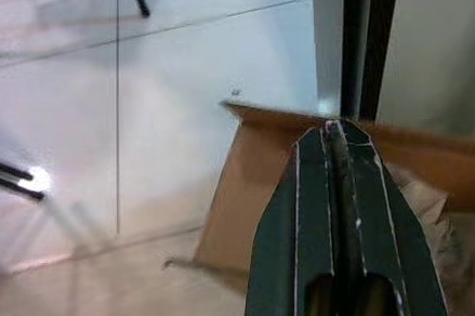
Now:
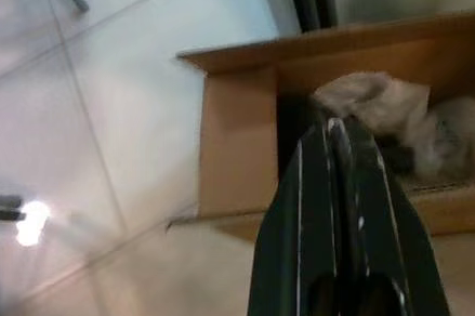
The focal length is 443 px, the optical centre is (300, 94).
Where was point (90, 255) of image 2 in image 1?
[78, 249]
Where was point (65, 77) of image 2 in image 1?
[109, 71]
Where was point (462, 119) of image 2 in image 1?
[470, 233]
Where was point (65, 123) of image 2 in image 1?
[96, 115]
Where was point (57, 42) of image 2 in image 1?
[113, 38]
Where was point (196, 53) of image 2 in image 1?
[239, 105]
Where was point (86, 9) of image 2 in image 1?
[147, 14]
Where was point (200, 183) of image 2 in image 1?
[207, 224]
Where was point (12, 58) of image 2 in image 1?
[68, 40]
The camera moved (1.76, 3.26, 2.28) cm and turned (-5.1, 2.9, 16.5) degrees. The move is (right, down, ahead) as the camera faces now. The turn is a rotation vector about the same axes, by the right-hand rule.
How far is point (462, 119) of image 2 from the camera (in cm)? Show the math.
Match in image 1: (470, 233)
Lens distortion: small
Without the rotation = (470, 233) rotated by (5.1, -2.9, -16.5) degrees = (468, 141)
Shift in y = 141 - 119 = 22 px
Pixels from centre = 141 - 94 = 47 px
Depth = (focal length * move down - pixels from centre * move ahead) / shift = (443 * 3.26 - 47 * 2.28) / 22 = (1444.18 - 107.16) / 22 = 1337.02 / 22 = 60.8 cm
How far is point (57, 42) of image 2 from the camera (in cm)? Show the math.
Match in image 1: (113, 38)
Lens distortion: small
Without the rotation = (113, 38) rotated by (5.1, -2.9, -16.5) degrees = (70, 57)
Shift in y = 57 - 42 = 15 px
Pixels from centre = 57 - 94 = -37 px
Depth = (focal length * move down - pixels from centre * move ahead) / shift = (443 * 3.26 - (-37) * 2.28) / 15 = (1444.18 - (-84.36)) / 15 = 1528.54 / 15 = 101.9 cm
